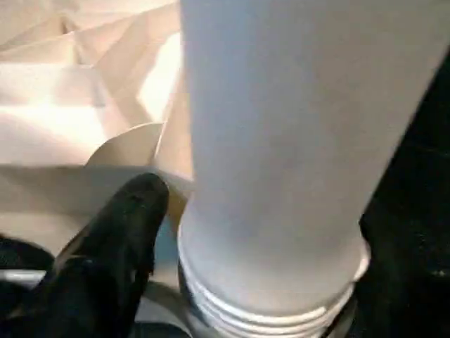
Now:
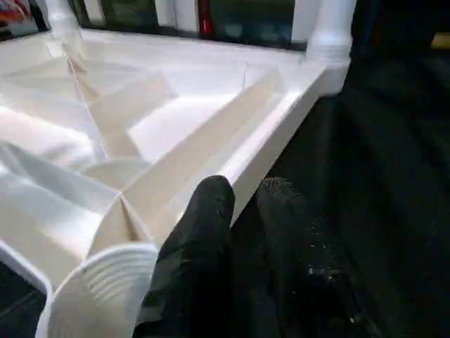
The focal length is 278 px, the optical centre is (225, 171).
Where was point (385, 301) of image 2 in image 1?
out of view
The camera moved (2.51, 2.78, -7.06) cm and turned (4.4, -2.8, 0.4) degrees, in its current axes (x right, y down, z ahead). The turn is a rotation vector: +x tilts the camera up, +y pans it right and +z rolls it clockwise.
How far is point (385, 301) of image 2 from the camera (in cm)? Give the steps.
Match in image 1: out of view, so can't triangulate
Depth ≈ 14.8 cm
